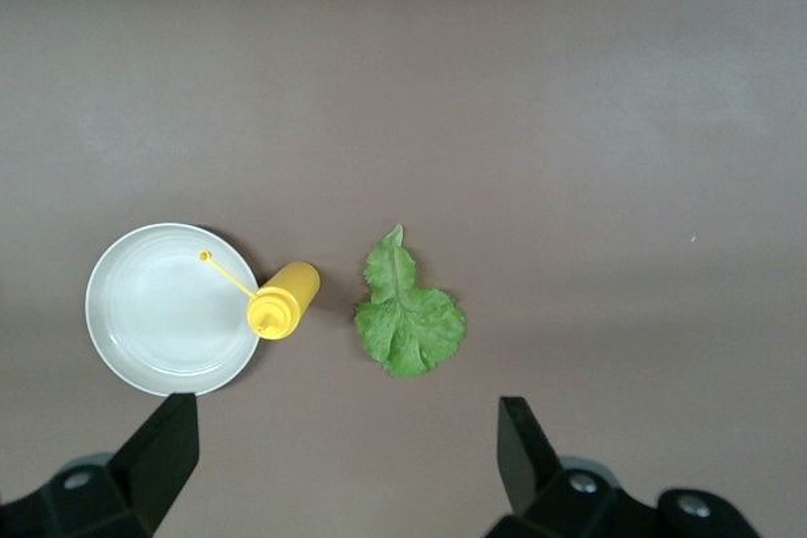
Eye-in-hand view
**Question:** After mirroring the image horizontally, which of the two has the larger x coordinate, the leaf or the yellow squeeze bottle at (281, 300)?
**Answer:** the yellow squeeze bottle

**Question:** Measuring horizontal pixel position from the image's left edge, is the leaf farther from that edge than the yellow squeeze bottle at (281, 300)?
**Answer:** yes

